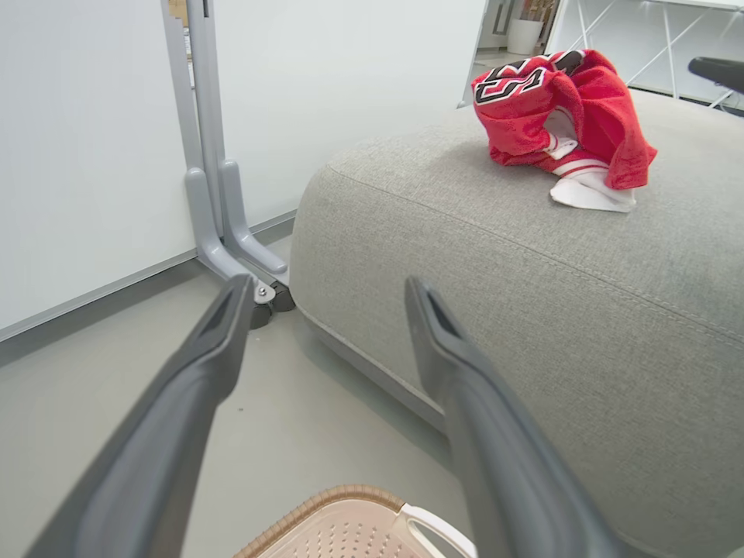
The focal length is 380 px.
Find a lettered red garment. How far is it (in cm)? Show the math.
Pixel: (567, 84)
Endpoints: (553, 54), (573, 173)
Apparent size = √((573 - 553)² + (173 - 54)²) = 121 px
Real size ≈ 11.3 cm
Distance from the camera = focal length × real size / apparent size = 380 × 11.3 / 121 = 35.5 cm
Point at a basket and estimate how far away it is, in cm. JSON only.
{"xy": [353, 521], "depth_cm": 33.9}
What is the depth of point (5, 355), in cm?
59.7
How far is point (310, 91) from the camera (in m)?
0.784
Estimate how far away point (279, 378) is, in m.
0.597
